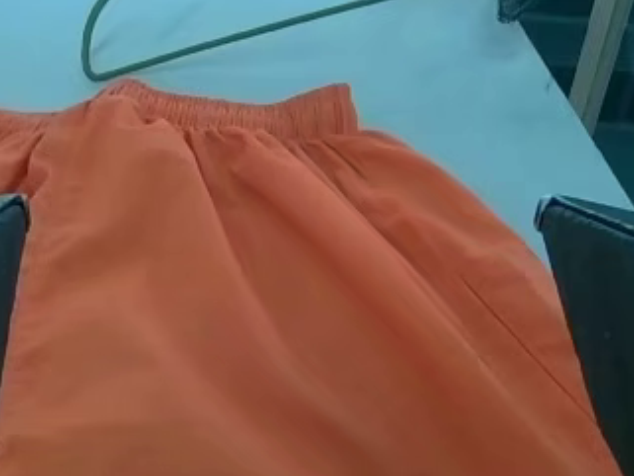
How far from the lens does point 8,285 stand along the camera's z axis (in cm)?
9.2

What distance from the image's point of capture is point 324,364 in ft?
0.912

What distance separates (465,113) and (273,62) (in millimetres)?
112

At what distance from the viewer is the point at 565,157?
382mm

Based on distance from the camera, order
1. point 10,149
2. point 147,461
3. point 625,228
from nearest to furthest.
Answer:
1. point 625,228
2. point 147,461
3. point 10,149

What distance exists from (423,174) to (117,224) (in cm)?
13.6

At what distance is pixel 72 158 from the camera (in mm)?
346

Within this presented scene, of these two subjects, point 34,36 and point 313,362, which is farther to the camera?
point 34,36

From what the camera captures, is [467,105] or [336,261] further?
[467,105]

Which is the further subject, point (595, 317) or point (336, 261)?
point (336, 261)

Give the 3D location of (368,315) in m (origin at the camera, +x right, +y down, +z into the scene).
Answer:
(0.018, 0.027, 0.290)

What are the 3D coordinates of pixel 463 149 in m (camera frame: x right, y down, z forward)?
(0.070, -0.044, 0.388)

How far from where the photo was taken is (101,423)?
26.1cm

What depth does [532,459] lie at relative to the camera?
0.822ft

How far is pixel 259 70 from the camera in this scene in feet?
1.433

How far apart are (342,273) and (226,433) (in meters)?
0.078

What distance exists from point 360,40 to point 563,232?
368 mm

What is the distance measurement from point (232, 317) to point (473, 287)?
0.307 feet

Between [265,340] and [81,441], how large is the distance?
7.2cm

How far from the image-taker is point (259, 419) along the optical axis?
10.30 inches

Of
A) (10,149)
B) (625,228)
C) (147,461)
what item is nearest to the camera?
(625,228)

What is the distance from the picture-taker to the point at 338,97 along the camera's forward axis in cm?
38.3

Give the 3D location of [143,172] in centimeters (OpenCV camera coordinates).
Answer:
(-7.6, -2.9, 33.2)
